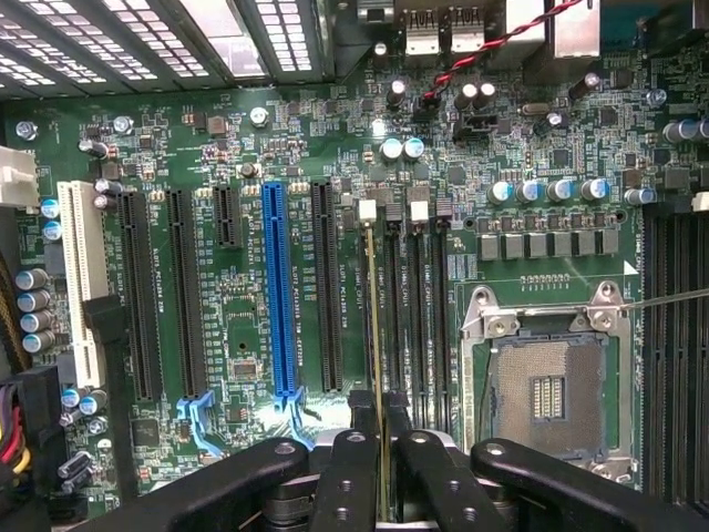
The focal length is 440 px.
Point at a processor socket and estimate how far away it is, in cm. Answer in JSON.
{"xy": [545, 394], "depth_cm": 19.5}
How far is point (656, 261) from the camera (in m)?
0.187
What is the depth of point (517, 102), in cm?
18.7
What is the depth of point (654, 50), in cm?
18.2
